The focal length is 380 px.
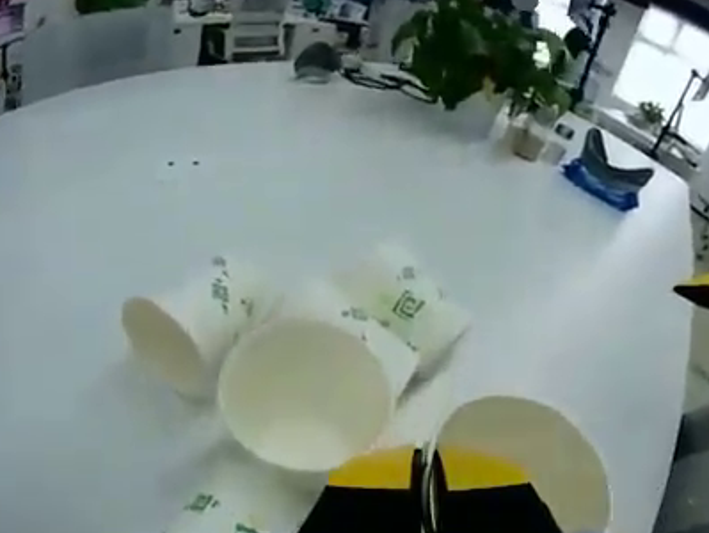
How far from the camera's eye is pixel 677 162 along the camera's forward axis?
2.105 m

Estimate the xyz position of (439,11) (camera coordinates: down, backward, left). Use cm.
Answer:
(-48.9, -58.6, -14.0)

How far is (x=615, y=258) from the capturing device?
447 millimetres

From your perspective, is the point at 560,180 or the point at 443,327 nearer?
the point at 443,327

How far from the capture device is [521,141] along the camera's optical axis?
696 mm

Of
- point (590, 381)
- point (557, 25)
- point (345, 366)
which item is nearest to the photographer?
point (345, 366)

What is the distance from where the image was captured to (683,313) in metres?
0.370

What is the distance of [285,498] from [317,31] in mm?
3264

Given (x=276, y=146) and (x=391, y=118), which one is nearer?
(x=276, y=146)

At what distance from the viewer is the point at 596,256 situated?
437 millimetres

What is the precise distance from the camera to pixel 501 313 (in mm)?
319

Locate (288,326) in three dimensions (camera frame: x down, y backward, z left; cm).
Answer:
(2.6, -16.6, 3.0)

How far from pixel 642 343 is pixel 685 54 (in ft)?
18.665

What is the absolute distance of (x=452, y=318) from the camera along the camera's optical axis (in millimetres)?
229

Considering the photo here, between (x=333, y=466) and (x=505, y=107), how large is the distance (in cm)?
78.9

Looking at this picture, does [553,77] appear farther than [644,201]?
No

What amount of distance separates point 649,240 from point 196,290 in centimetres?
70.8

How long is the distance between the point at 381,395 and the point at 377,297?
89mm

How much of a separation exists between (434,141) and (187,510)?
0.660 metres

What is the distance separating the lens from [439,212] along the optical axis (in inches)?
17.40

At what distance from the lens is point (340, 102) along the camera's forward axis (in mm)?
741

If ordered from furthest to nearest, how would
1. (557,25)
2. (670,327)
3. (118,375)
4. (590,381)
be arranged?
(557,25), (670,327), (590,381), (118,375)

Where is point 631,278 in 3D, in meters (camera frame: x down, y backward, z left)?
(0.015, -0.413, -0.375)
